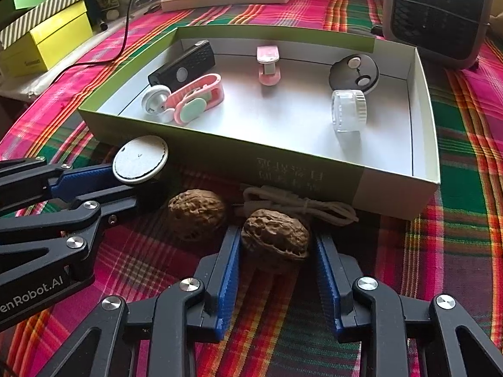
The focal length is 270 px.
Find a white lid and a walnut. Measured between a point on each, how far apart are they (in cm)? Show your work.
White lid: pixel (139, 161), depth ≈ 12.7 cm
Walnut: pixel (196, 212), depth ≈ 11.4 cm
Offset across the image ≈ 4.3 cm
Depth offset = 12.7 − 11.4 = 1.3 cm
Total distance = √(offset across the image² + depth offset²) = √(4.3² + 1.3²) = 4.5 cm
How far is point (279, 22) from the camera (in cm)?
31.3
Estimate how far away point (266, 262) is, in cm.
10.6
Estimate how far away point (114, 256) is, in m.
0.126
